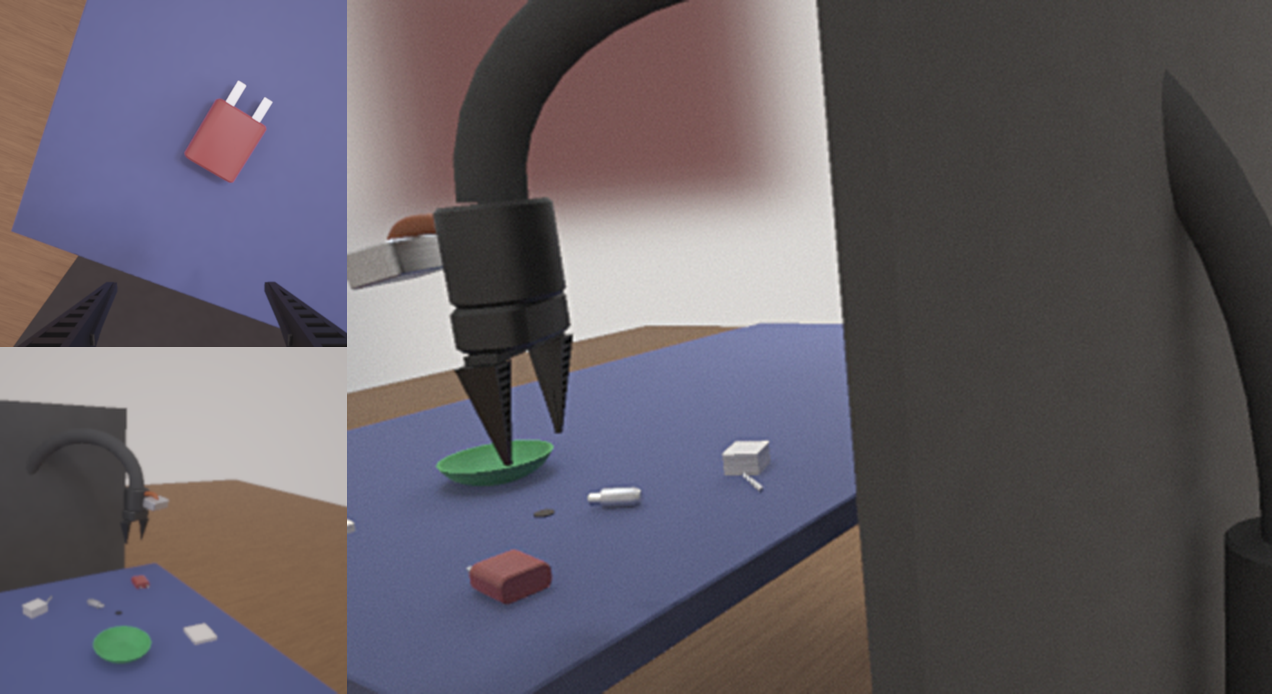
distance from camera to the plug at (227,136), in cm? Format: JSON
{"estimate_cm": 21.0}
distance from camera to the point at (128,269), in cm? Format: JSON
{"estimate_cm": 25.2}
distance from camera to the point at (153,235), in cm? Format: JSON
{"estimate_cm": 24.6}
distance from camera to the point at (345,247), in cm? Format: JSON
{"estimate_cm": 24.5}
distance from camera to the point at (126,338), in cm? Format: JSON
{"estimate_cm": 55.5}
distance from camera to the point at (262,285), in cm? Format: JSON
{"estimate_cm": 25.2}
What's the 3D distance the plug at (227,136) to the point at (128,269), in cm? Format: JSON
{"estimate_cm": 13.4}
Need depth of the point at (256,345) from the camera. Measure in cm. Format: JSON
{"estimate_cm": 67.8}
